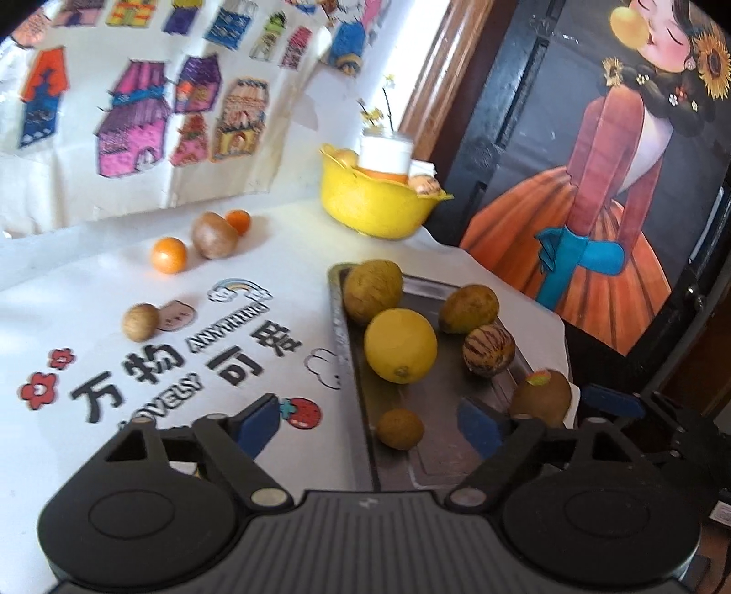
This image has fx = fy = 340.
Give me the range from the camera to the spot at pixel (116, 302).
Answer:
21.9 centimeters.
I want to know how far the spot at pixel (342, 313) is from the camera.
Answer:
29.9 centimeters.
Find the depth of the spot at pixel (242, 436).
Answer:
10.4 centimeters.
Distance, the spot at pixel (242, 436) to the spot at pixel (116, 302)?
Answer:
20.5 centimeters.
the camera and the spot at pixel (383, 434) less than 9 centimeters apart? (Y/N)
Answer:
N.
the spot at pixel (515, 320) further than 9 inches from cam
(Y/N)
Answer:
Y.
